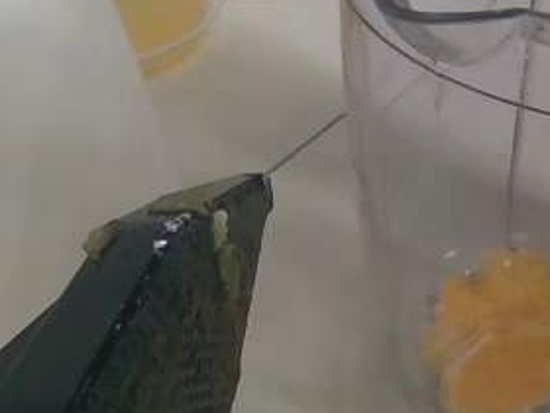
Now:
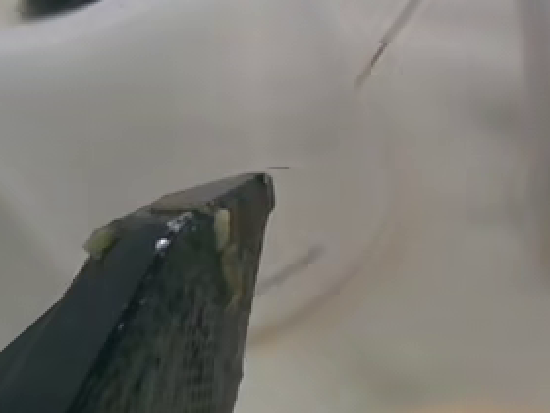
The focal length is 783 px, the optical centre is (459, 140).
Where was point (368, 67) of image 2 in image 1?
hidden
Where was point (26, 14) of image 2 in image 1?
out of view
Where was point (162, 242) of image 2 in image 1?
on the gripper
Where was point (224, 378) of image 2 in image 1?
on the gripper
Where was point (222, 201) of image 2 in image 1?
on the gripper
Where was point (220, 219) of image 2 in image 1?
on the gripper
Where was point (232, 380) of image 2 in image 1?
on the gripper
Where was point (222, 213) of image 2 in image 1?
on the gripper
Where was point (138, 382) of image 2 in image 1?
on the gripper
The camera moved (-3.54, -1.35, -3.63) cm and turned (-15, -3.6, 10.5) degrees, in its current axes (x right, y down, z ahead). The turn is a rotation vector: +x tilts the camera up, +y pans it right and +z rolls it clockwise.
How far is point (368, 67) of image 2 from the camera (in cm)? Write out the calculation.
Match in image 1: hidden, so can't triangulate
Depth ≈ 37.8 cm
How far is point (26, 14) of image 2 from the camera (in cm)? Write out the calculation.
Match in image 1: out of view, so can't triangulate
Depth ≈ 22.5 cm
